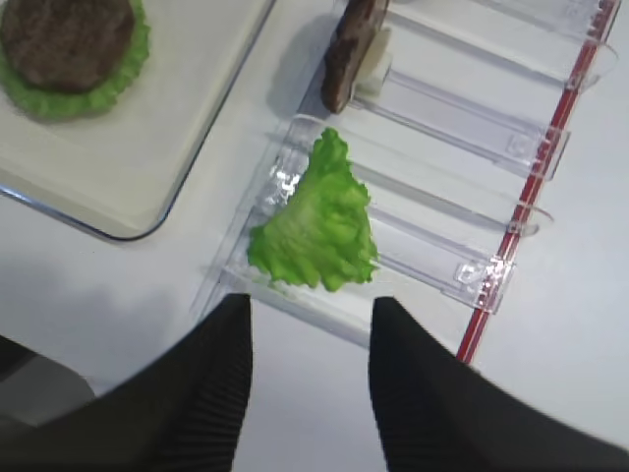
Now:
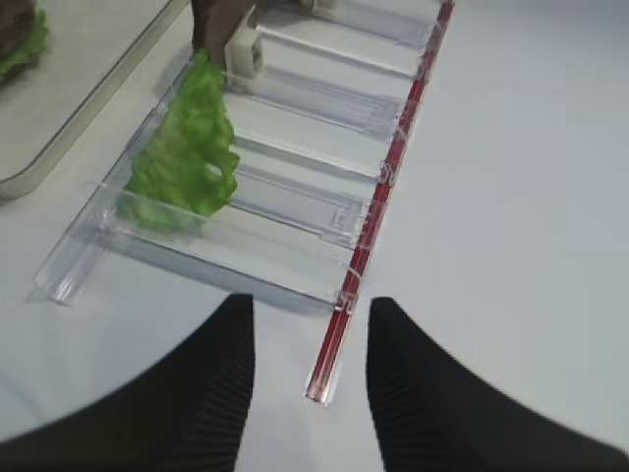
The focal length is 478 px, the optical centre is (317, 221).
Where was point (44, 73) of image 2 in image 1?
[155, 75]
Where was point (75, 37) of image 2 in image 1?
[180, 22]
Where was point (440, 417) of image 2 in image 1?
on the gripper
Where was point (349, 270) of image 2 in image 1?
[465, 333]
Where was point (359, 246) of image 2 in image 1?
[477, 306]
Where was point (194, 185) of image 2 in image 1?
[326, 266]
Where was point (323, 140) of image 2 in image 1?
[450, 173]
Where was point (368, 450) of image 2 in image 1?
out of view
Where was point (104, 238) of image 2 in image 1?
[235, 281]
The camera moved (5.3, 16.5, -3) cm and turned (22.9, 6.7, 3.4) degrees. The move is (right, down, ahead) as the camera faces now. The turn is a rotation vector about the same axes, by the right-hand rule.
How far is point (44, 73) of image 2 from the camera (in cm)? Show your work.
Match in image 1: (155, 75)
Lens distortion: small
Corrected for the turn = (155, 75) rotated by (-22.9, -6.7, -3.4) degrees = (94, 280)
Disparity in y = 280 - 73 = 207 px
Pixels from centre = 280 - 221 = 59 px
Depth = (focal length * move down - pixels from centre * move ahead) / disparity = (478 * 16.5 - 59 * (-3)) / 207 = (7887 - (-177)) / 207 = 8064 / 207 = 39.0 cm
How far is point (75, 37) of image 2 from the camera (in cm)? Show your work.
Match in image 1: (180, 22)
Lens distortion: small
Corrected for the turn = (180, 22) rotated by (-22.9, -6.7, -3.4) degrees = (124, 230)
Disparity in y = 230 - 37 = 193 px
Pixels from centre = 230 - 221 = 9 px
Depth = (focal length * move down - pixels from centre * move ahead) / disparity = (478 * 16.5 - 9 * (-3)) / 193 = (7887 - (-27)) / 193 = 7914 / 193 = 41.0 cm
